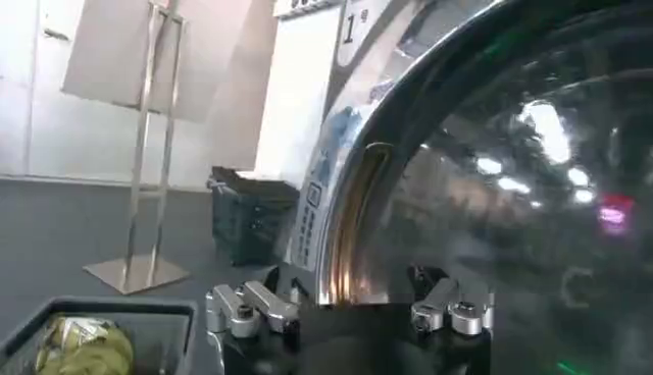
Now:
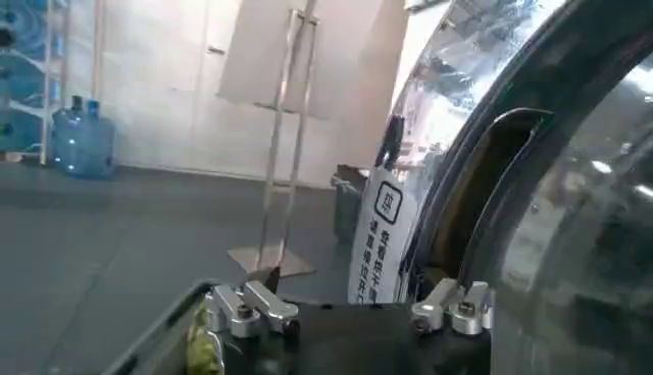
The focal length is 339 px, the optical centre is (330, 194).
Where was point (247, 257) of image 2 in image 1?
[110, 270]
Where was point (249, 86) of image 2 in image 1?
[104, 81]
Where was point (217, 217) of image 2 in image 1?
[69, 230]
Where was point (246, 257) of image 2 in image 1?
[109, 270]
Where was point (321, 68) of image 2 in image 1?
[189, 68]
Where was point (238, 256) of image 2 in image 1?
[97, 270]
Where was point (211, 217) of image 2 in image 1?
[61, 230]
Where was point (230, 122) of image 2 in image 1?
[80, 120]
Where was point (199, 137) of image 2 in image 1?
[37, 136]
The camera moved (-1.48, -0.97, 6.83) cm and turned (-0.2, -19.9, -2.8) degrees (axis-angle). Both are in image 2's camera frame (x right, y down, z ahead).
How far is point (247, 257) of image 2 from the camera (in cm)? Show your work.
Match in image 1: (110, 270)
Lens distortion: small
With the camera's turn undone = (110, 270) rotated by (0.2, 19.9, 2.8) degrees = (249, 252)
Shift in y = 252 - 257 = -5 px, too small to triangulate
Depth ~ 154.1 cm
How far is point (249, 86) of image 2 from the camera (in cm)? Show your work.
Match in image 1: (104, 81)
Lens distortion: small
With the camera's turn undone = (104, 81) rotated by (0.2, 19.9, 2.8) degrees = (251, 89)
Shift in y = 89 - 86 = 3 px, too small to triangulate
Depth ~ 126.4 cm
